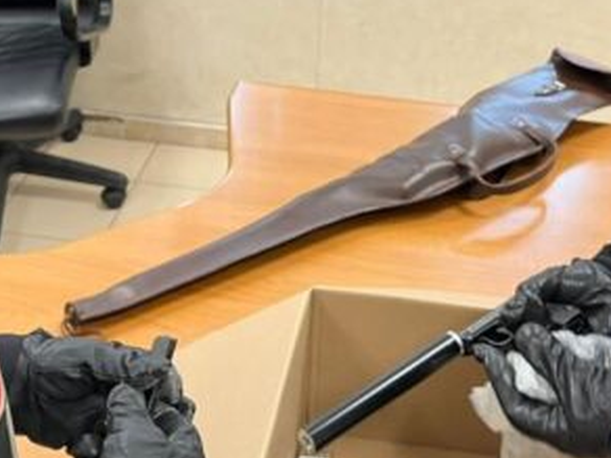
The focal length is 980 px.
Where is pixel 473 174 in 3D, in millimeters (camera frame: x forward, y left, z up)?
(1641, -284, 92)

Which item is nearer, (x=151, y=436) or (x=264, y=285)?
(x=151, y=436)

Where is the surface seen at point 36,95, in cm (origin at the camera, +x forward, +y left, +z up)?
(248, 67, 34)

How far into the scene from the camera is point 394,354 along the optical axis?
126cm

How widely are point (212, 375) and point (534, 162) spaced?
30.2 inches

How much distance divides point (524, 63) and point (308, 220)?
166 centimetres

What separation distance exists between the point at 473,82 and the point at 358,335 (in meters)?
1.98

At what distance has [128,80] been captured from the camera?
3.30 meters

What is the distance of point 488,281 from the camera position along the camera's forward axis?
4.93ft

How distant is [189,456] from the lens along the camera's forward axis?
3.37ft

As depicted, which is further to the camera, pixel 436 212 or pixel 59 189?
pixel 59 189

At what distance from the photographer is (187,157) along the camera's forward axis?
334 cm

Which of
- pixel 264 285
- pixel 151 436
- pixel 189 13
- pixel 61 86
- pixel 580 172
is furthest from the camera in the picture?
pixel 189 13

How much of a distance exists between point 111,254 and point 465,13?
1779mm

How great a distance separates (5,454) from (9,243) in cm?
212

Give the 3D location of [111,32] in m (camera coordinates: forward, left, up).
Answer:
(3.21, 0.63, 0.65)

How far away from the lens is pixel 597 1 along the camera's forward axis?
9.37ft

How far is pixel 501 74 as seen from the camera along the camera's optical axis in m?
3.04

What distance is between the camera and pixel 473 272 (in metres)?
1.52

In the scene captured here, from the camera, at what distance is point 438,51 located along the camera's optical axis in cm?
304

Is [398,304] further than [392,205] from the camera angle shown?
No

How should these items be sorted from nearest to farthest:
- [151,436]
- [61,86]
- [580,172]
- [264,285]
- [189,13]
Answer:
1. [151,436]
2. [264,285]
3. [580,172]
4. [61,86]
5. [189,13]

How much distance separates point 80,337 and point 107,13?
5.04 feet
